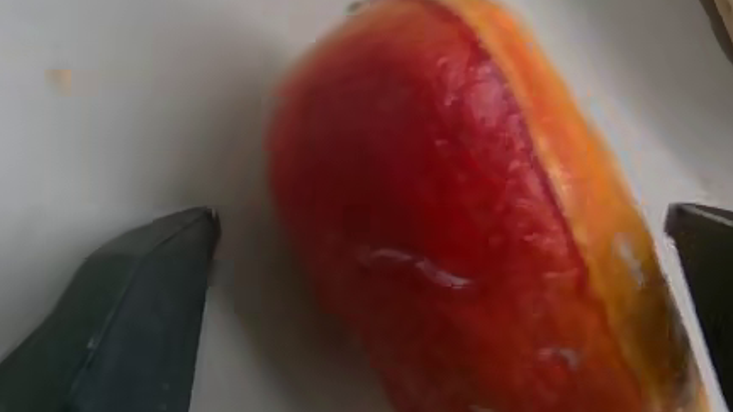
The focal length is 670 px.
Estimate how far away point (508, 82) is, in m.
0.08
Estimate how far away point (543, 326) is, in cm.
7.8
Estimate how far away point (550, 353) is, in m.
0.08
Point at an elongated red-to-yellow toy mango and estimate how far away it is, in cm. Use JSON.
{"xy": [462, 221], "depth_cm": 7.6}
